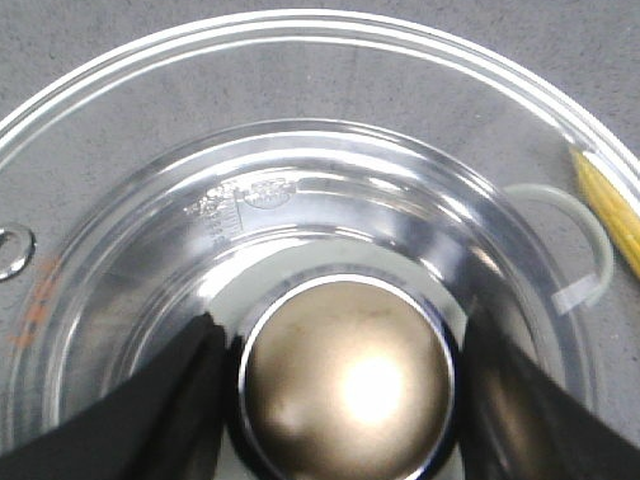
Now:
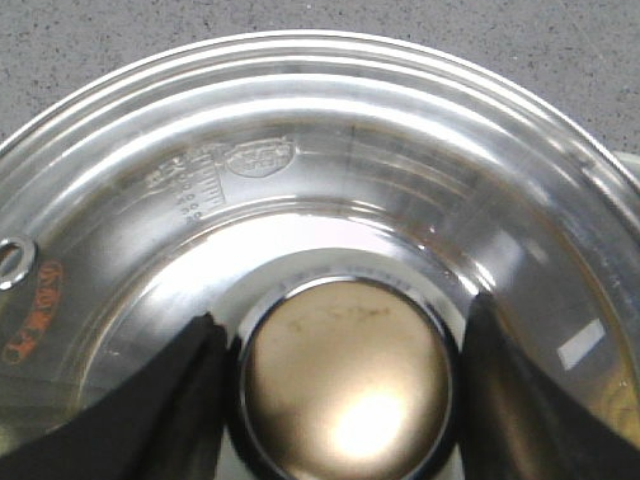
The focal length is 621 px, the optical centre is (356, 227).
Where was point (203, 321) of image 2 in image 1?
on the gripper
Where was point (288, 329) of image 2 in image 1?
moved
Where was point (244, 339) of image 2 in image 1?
moved
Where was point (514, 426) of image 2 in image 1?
on the gripper
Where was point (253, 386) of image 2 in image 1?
moved
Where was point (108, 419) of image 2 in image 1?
on the gripper
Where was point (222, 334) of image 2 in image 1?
on the gripper
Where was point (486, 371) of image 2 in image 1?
on the gripper
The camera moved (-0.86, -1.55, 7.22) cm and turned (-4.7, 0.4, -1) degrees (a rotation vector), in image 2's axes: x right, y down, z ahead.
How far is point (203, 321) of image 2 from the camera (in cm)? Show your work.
In image 1: it moves with the camera, so can't triangulate
Depth: about 11.1 cm
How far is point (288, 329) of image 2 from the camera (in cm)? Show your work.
In image 1: it moved, so can't triangulate
Depth: about 11.5 cm
